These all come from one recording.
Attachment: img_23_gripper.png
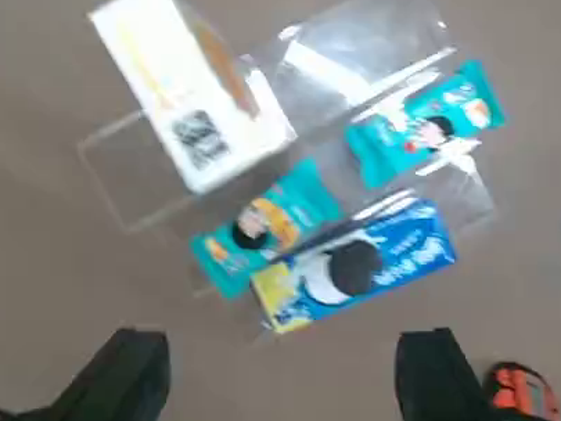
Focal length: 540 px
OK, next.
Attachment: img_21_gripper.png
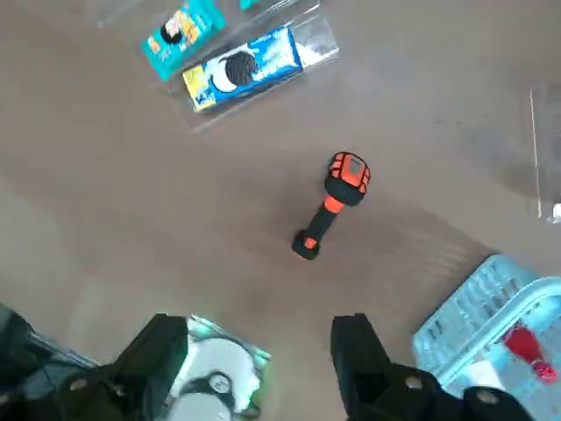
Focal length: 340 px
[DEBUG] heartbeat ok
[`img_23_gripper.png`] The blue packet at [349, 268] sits 48.3 centimeters from the camera.
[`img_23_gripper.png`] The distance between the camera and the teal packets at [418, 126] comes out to 41.7 centimeters.
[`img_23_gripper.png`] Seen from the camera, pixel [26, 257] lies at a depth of 59.8 centimeters.
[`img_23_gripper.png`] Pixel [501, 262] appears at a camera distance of 55.5 centimeters.
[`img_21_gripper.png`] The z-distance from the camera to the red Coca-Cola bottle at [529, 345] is 53.4 centimeters.
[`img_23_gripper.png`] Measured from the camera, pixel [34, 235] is 59.4 centimeters away.
